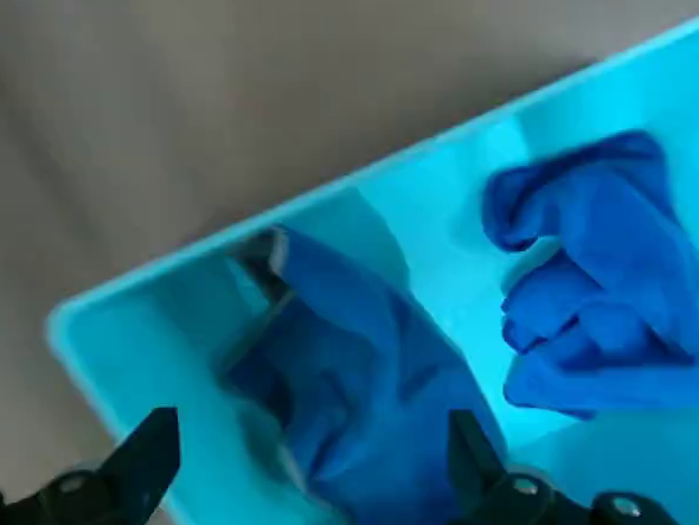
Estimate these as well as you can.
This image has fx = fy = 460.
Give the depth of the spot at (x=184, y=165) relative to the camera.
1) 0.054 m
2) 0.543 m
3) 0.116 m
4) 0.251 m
4) 0.251 m
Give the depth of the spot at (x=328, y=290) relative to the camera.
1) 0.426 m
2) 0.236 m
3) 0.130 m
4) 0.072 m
2) 0.236 m
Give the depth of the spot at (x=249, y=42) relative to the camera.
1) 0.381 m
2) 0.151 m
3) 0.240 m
3) 0.240 m
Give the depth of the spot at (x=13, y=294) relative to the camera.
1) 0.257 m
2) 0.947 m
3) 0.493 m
1) 0.257 m
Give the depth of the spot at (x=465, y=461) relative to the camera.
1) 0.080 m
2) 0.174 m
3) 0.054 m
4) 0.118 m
4) 0.118 m
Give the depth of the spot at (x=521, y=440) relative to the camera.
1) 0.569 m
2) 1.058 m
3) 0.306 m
3) 0.306 m
